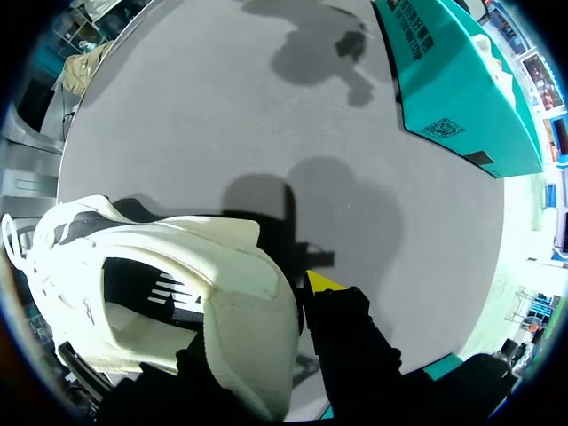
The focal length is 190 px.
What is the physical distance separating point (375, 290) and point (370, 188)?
0.116m

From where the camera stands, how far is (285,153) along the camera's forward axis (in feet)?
0.589

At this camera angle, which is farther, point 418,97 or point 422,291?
point 422,291

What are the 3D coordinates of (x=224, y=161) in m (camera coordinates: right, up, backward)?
(-0.063, 0.043, -0.177)

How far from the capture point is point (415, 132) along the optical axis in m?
0.180

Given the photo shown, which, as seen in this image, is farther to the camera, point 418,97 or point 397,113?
point 397,113

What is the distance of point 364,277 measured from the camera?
182 mm

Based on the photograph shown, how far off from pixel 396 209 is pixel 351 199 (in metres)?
0.057

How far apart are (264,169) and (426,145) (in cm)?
20.8

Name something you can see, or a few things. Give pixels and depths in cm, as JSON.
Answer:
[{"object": "shoe", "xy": [161, 266], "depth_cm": 6.0}]

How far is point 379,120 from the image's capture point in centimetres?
18.5

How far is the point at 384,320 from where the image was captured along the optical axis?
183 millimetres

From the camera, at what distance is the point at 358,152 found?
0.601 ft

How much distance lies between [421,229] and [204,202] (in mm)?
247

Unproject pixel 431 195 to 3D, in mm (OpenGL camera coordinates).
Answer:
(181, 11, -187)

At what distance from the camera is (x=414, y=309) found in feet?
0.607

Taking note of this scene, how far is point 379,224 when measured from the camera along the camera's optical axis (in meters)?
0.183
